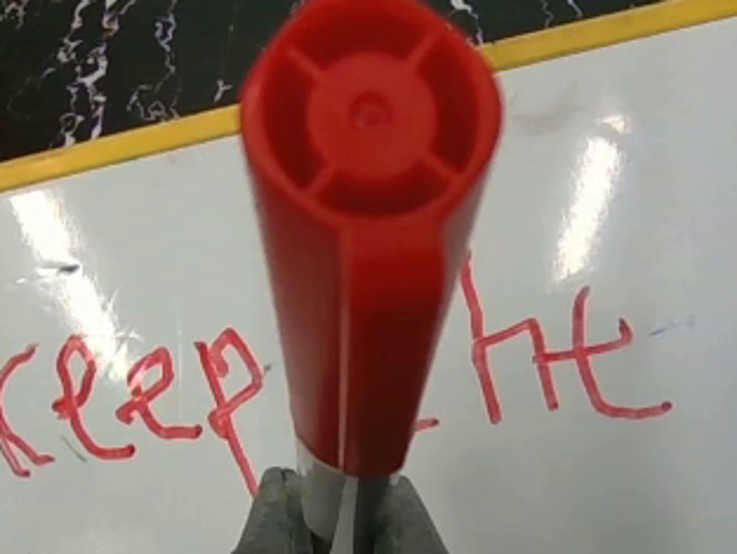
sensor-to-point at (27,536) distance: 207 millimetres
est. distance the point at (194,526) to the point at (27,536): 39 millimetres
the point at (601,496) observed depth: 202 millimetres
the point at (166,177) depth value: 198 millimetres
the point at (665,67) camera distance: 193 millimetres
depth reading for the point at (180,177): 198 millimetres
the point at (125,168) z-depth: 198 millimetres
